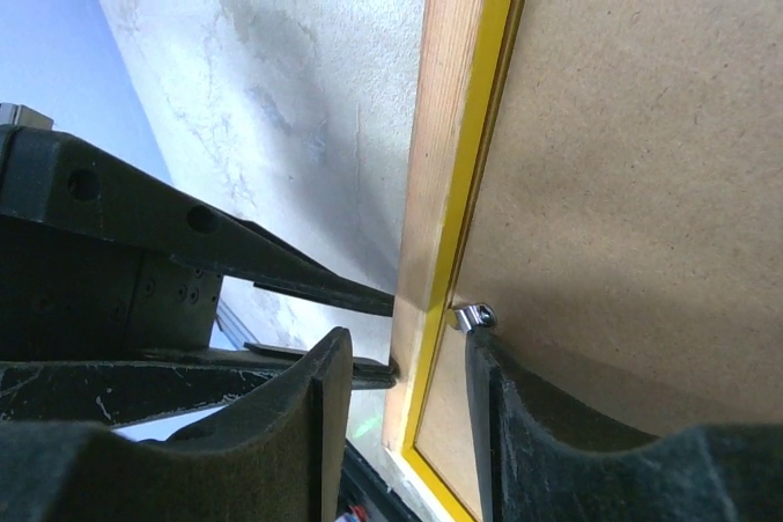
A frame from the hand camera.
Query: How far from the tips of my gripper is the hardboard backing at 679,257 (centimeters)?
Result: 8.1cm
